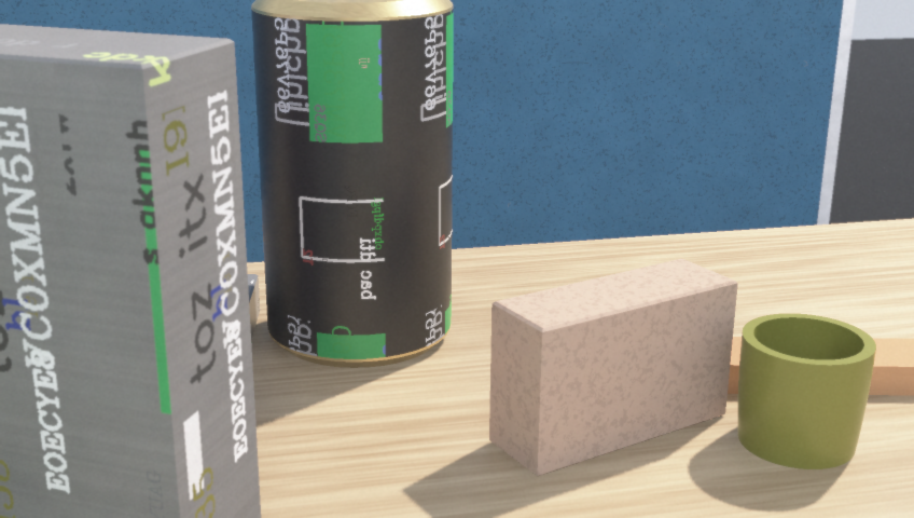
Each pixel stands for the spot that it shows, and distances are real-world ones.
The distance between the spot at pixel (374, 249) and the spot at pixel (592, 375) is 9.0 centimetres.
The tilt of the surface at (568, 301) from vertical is 90°.
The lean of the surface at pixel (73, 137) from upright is 0°.
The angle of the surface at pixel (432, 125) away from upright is 0°.
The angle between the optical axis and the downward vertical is 70°.
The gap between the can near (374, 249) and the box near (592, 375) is 5.9 centimetres.
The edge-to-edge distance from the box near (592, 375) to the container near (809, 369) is 0.5 centimetres.
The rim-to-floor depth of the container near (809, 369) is 2.6 centimetres.
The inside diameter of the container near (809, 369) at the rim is 3.1 centimetres.
